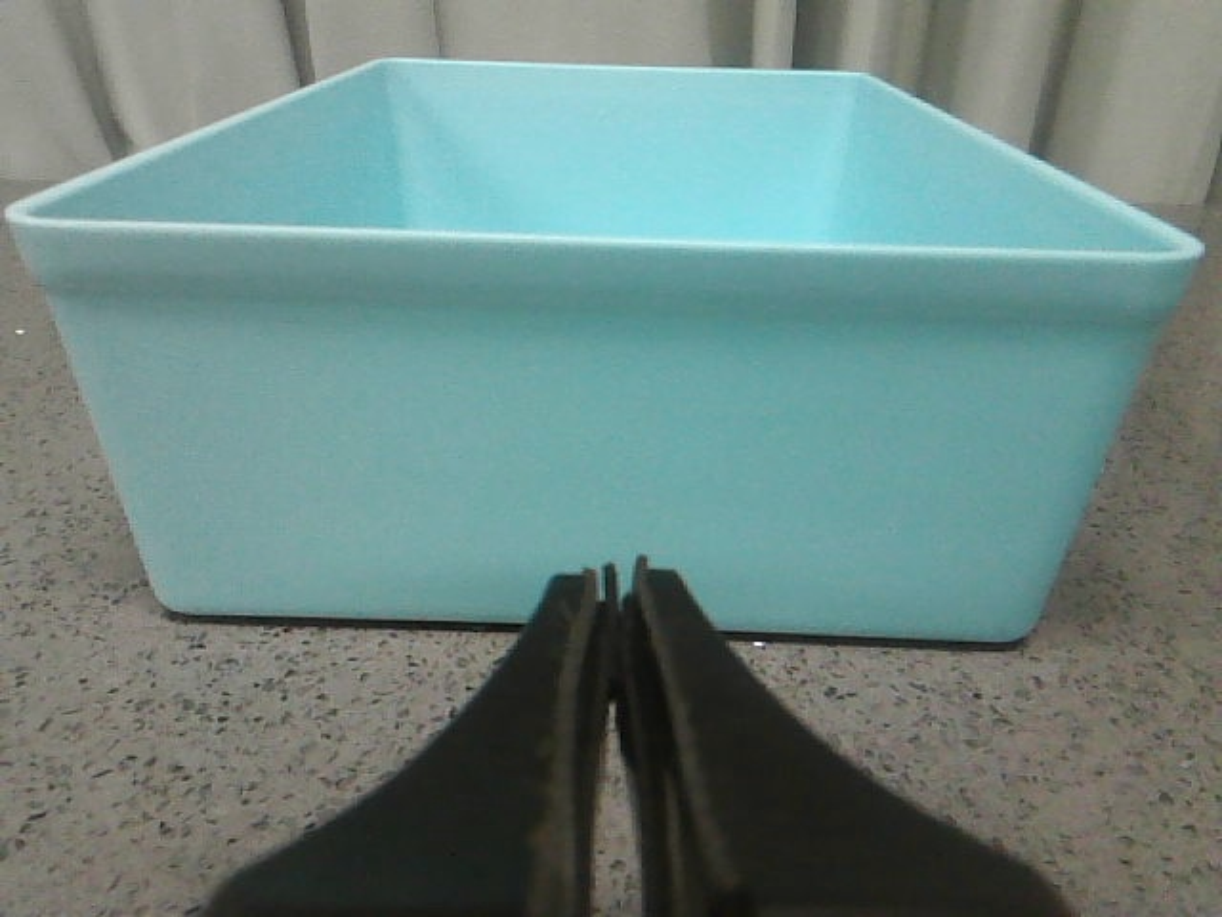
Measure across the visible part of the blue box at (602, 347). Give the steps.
True span ≈ 22.3 cm
Edges: (57, 328), (1143, 366)
Apparent span = √((1143 - 57)² + (366 - 328)²) = 1087 px
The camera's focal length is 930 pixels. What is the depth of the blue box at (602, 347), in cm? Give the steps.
Depth = focal length × true span / apparent span = 930 × 22.3 / 1087 = 19.1 cm
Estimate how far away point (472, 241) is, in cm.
18.1
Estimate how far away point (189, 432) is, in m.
0.20
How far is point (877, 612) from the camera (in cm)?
22.7
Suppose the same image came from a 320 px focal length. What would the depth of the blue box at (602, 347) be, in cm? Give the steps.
Depth = focal length × true span / apparent span = 320 × 22.3 / 1087 = 6.6 cm
